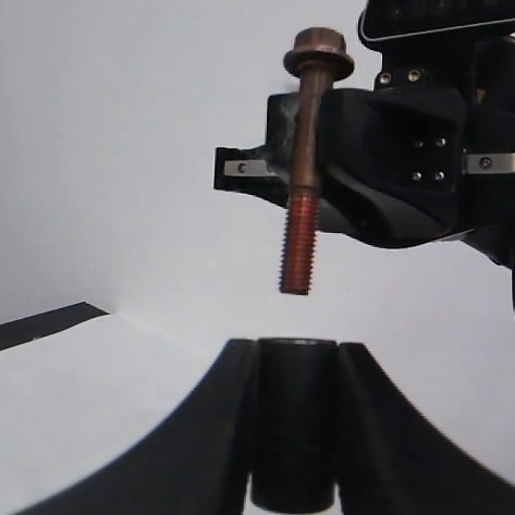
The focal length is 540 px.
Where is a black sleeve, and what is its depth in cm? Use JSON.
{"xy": [295, 437], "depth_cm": 10.3}
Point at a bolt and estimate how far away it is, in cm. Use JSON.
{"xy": [296, 250], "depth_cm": 14.6}
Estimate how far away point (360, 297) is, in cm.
72.7
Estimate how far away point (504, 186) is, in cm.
19.7
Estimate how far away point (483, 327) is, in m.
0.67
